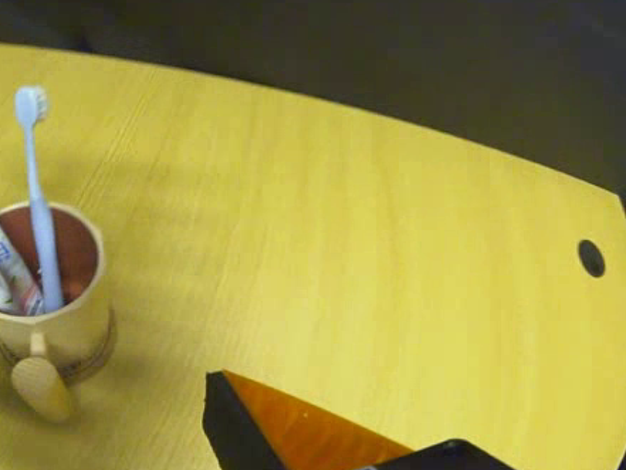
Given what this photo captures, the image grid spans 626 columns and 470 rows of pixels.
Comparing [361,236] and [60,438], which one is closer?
[60,438]

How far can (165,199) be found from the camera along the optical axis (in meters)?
0.358

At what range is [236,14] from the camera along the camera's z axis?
14.70 inches

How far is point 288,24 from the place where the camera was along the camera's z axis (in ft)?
1.261

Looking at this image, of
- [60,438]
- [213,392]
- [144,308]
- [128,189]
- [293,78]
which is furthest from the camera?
[293,78]

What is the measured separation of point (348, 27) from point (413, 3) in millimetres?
70

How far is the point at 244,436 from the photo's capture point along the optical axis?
118 millimetres

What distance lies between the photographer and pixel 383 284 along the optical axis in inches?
14.90

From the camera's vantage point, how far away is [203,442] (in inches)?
10.44

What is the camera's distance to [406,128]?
503 millimetres

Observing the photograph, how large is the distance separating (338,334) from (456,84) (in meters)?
0.298

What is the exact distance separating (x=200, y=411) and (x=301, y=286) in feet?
0.425

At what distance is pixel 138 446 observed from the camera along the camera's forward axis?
0.815 ft

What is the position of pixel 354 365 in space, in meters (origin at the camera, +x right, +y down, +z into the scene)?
(0.039, 0.106, 0.332)

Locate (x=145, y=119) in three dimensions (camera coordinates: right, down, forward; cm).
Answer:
(-15.5, -12.5, 40.1)

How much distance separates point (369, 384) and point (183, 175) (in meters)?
0.247

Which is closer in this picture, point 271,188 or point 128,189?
point 128,189

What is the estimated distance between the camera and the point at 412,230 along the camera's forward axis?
0.421 metres

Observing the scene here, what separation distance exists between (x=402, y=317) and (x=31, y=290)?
0.908ft

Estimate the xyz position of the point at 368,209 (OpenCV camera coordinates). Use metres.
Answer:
(0.052, -0.024, 0.419)

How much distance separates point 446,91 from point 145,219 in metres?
0.339

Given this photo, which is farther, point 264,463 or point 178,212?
point 178,212

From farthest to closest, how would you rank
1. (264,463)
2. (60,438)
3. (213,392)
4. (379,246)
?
1. (379,246)
2. (60,438)
3. (213,392)
4. (264,463)
